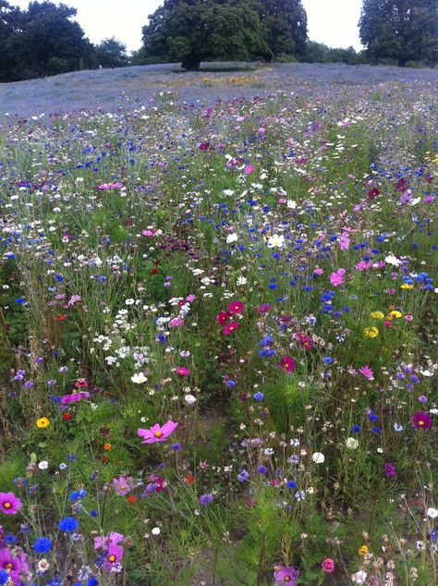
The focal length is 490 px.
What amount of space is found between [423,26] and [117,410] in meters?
46.4

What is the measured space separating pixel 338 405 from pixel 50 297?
1.99 m

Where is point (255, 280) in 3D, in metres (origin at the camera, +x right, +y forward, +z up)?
(0.25, 3.42, 0.09)

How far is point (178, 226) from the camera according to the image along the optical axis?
4.32 metres

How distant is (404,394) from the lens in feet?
8.12

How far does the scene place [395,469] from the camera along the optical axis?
7.29 ft

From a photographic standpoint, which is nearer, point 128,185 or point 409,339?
point 409,339

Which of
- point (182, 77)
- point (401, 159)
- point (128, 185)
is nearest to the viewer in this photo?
point (128, 185)

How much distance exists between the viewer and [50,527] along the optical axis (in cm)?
207

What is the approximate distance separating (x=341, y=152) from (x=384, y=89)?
333 inches

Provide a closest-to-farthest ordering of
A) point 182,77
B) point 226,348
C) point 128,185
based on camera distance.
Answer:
point 226,348, point 128,185, point 182,77

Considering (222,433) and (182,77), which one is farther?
(182,77)

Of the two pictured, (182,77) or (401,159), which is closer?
(401,159)

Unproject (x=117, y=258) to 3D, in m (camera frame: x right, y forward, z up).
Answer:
(-0.72, 3.52, 0.25)

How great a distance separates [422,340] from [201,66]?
37895 mm

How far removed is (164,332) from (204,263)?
3.46ft

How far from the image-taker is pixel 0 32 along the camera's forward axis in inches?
2034

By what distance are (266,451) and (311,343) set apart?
824 mm

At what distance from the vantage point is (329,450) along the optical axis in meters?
2.34

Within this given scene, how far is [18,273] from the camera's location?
3674 mm

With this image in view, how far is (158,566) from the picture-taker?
1.77m

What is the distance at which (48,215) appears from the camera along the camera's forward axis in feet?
14.5

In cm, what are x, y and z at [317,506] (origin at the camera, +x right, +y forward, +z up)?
(43, 214, -93)
